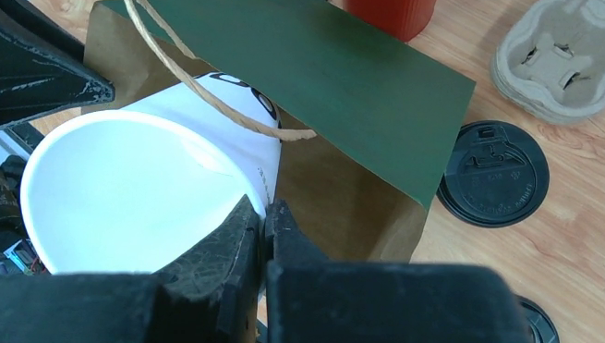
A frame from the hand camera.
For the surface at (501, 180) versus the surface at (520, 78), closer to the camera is the surface at (501, 180).
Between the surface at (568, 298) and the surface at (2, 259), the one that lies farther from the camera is the surface at (2, 259).
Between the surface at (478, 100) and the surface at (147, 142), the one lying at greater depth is the surface at (478, 100).
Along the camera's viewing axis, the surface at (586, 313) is 418 mm out.
